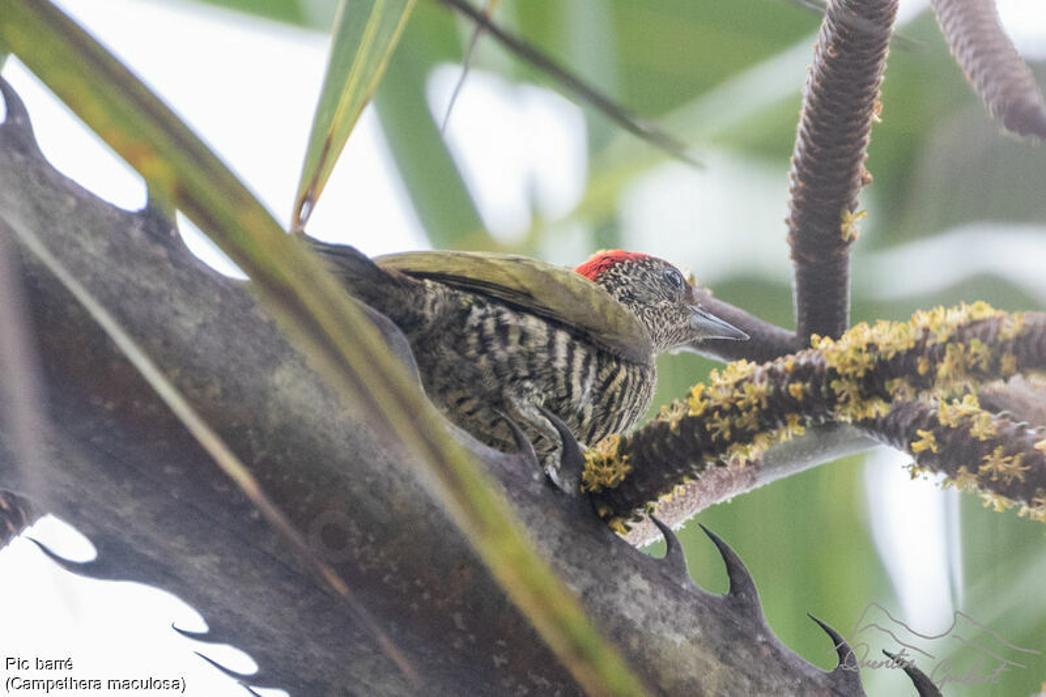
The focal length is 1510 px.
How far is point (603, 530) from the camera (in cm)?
35.7
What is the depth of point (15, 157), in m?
0.319
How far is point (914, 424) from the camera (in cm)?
38.9
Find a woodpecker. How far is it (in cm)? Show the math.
Pixel: (534, 335)
Edge pixels: (314, 249), (742, 339)
Size in the image = sqrt((742 - 314)^2 + (339 - 249)^2) = 437 px
True size: about 15.0 cm
Distance = focal length * true size / size in the image = 1510 * 15.0 / 437 = 51.8 cm
